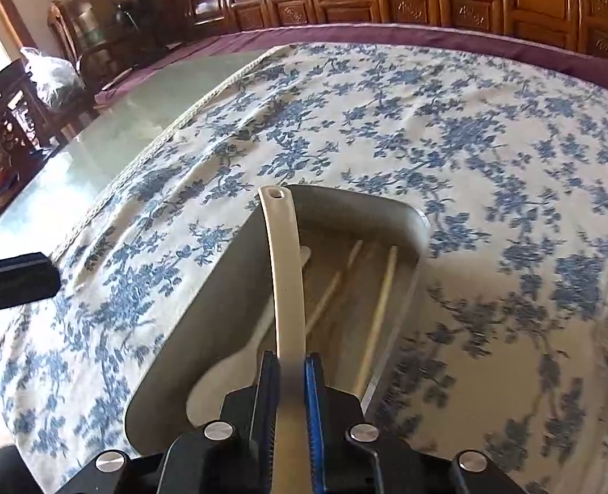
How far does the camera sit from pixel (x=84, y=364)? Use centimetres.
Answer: The depth is 25.7 centimetres.
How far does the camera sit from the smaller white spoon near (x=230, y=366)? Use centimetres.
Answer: The depth is 22.1 centimetres.
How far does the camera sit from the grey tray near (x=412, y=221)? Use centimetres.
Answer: The depth is 22.3 centimetres.
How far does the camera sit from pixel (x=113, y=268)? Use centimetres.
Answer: The depth is 33.0 centimetres.
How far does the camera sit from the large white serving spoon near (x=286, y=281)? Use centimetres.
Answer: The depth is 12.7 centimetres.
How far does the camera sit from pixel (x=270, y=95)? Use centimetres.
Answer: The depth is 50.2 centimetres.
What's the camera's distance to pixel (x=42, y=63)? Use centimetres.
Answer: Somewhere near 130.9 centimetres.
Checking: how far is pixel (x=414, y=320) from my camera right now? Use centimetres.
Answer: Roughly 22.6 centimetres from the viewpoint.
